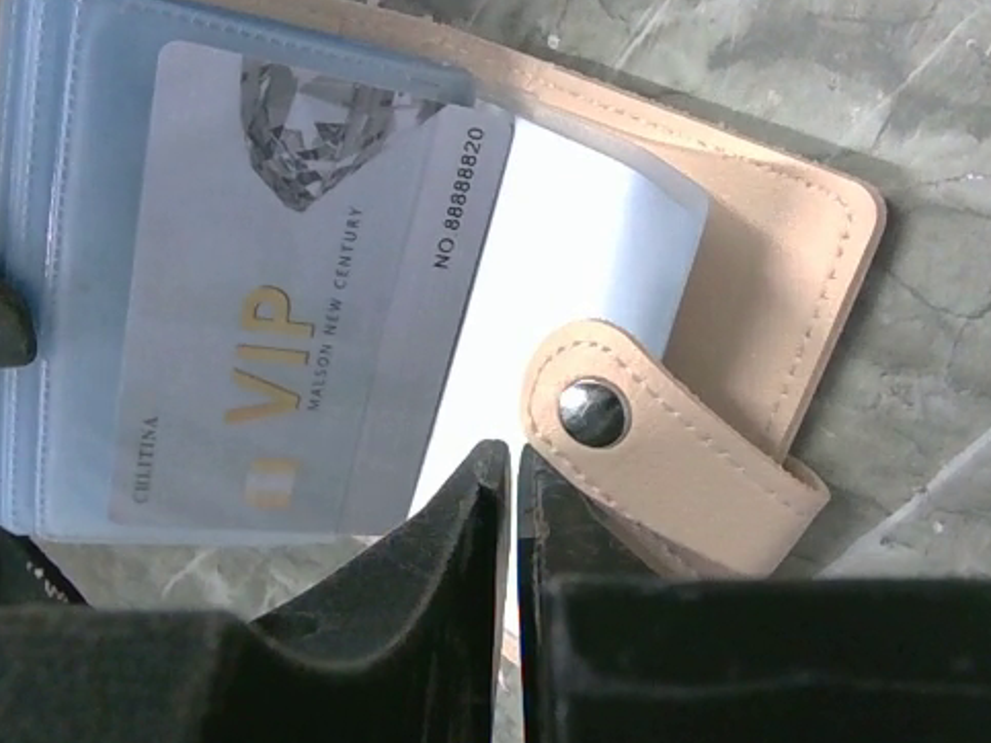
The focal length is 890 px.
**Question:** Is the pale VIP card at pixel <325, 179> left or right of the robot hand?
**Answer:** Should be left.

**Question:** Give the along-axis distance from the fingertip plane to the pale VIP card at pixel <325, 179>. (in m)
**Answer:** Approx. 0.026 metres.

